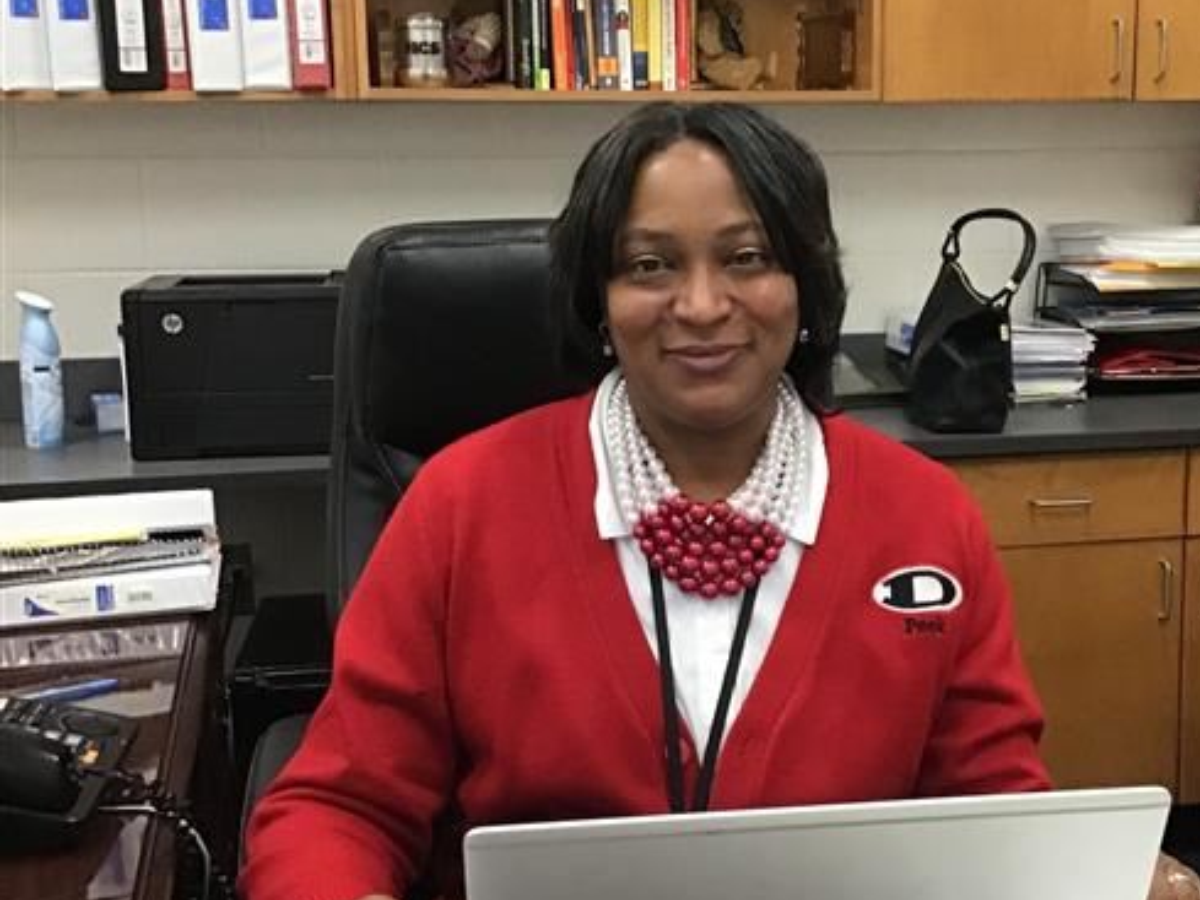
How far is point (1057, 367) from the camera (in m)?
3.051
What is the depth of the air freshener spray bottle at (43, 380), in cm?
276.6
